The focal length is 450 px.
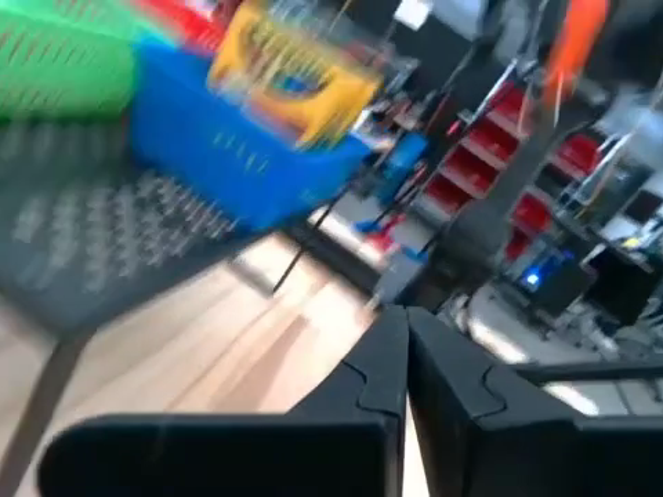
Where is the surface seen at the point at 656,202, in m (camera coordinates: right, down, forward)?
(2.597, -0.370, 3.354)

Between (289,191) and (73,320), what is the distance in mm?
126

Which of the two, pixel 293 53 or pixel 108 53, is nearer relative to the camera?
pixel 108 53

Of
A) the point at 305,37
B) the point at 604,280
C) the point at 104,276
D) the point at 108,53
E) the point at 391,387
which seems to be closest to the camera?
the point at 391,387

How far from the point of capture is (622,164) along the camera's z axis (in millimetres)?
3690

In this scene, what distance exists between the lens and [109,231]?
0.190 meters

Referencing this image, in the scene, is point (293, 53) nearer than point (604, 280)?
Yes

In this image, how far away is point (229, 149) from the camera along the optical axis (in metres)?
0.232

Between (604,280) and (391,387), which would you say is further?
(604,280)

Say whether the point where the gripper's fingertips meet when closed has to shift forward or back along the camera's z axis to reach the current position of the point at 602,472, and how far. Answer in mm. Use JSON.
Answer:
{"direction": "back", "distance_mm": 74}

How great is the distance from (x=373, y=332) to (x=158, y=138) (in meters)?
0.204

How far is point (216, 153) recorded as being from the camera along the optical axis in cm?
23.7

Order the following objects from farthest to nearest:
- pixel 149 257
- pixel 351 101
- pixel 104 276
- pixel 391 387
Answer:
pixel 351 101
pixel 149 257
pixel 104 276
pixel 391 387

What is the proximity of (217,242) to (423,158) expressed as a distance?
11.721ft

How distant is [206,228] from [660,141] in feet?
14.983

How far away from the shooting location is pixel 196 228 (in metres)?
0.227

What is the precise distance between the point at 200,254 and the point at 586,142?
423.3 cm

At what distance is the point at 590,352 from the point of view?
3.585 m

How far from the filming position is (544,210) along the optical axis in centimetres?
367.4

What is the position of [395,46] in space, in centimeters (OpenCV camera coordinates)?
(55.5, -172.9, 379.4)

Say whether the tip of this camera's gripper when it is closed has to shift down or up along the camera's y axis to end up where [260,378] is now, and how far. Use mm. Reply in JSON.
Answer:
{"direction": "down", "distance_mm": 86}

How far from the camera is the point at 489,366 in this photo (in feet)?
0.230

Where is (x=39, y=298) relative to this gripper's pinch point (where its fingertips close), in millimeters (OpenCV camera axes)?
(-109, -4, 37)

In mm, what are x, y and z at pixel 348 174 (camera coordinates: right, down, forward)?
(14, -55, 335)

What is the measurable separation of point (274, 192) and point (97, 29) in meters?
0.111

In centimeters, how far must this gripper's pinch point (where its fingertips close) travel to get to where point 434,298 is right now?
47.0

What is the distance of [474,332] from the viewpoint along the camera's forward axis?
0.618 meters
